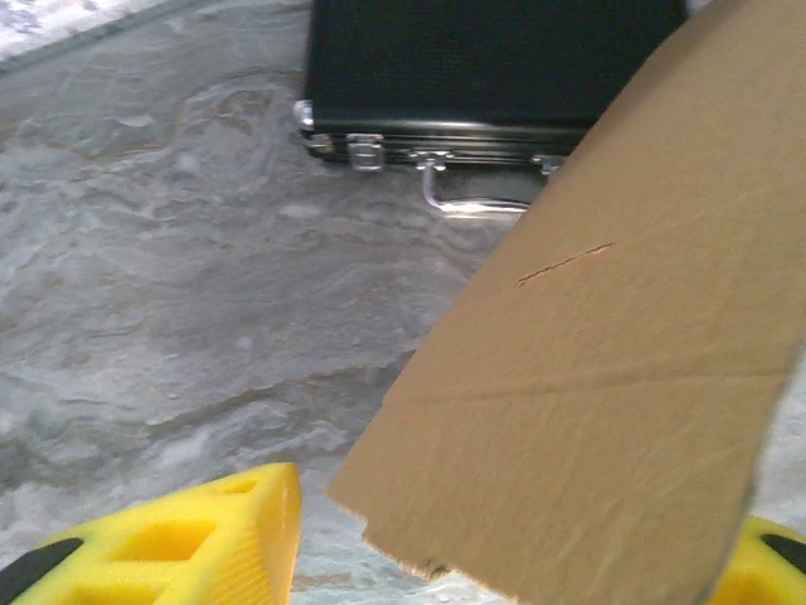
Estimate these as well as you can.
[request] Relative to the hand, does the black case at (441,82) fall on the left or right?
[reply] right
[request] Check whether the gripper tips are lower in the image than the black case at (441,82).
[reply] yes
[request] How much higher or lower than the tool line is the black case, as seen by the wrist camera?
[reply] up 6.2 cm
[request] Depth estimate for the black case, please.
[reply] 35.8 cm
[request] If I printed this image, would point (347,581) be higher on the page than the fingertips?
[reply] no
